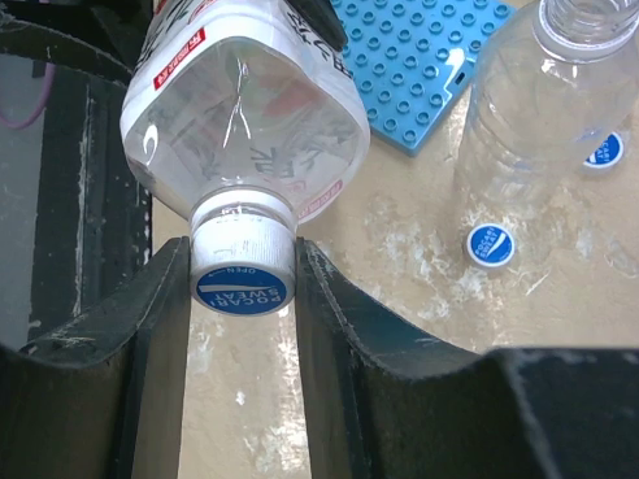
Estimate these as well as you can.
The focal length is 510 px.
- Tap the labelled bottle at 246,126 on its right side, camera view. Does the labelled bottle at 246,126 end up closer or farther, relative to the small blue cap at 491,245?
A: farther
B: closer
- A
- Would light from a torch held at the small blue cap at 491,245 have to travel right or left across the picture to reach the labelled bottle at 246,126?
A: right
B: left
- B
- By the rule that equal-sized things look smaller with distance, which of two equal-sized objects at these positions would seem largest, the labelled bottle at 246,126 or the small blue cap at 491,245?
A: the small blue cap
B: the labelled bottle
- B
